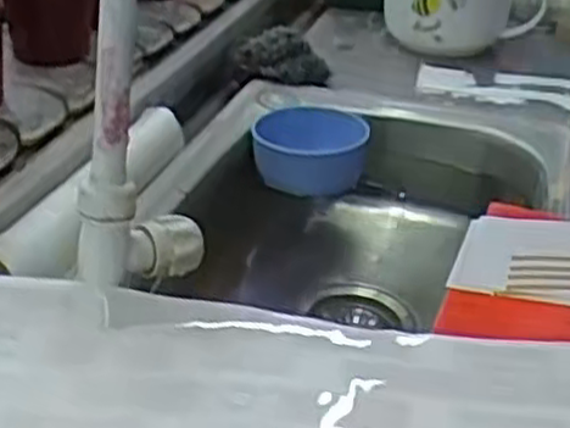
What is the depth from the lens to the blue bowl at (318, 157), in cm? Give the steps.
Opposite edges: (250, 134), (370, 134)
Actual size parallel to the image plane ≈ 11.7 cm
Apparent size = 370 - 250 = 120 px
Focal length ≈ 890 px
Distance from the camera = focal length × actual size / apparent size = 890 × 11.7 / 120 = 86.8 cm
